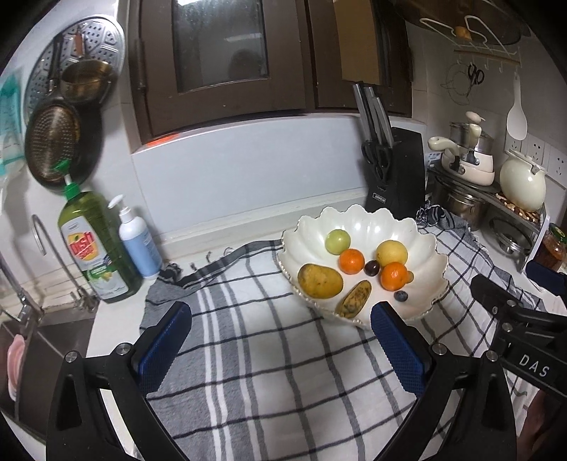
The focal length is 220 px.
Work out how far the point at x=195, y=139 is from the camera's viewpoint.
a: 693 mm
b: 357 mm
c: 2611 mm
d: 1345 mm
b
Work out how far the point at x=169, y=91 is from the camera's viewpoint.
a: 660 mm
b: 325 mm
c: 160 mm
b
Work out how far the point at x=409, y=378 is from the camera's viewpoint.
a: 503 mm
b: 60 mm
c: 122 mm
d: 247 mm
b
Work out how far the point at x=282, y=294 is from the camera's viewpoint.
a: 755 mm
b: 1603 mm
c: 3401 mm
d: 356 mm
d
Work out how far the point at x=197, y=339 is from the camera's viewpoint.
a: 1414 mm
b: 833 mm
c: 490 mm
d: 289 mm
d
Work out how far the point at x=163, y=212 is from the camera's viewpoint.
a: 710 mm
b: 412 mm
b
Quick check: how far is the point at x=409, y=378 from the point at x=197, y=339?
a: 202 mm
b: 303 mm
b
